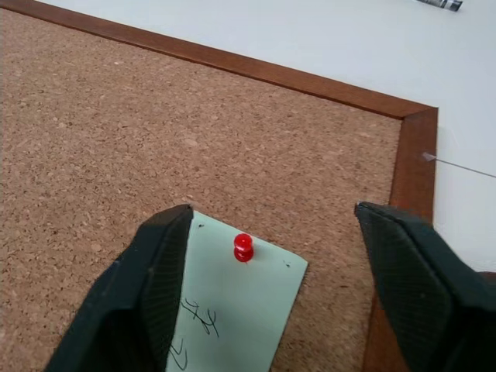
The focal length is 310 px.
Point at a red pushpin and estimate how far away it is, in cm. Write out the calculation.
Location: (244, 246)
Edge pixels: (244, 232), (244, 262)
Span in the image = 262 - 232 = 30 px
Actual span ≈ 1.1 cm
Distance from the camera = focal length * actual span / span in the image = 310 * 1.1 / 30 = 11.4 cm
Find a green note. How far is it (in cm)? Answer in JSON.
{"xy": [233, 311], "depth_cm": 10.2}
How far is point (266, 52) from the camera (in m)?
0.202
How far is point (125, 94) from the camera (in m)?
0.166
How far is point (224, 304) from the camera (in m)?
0.103
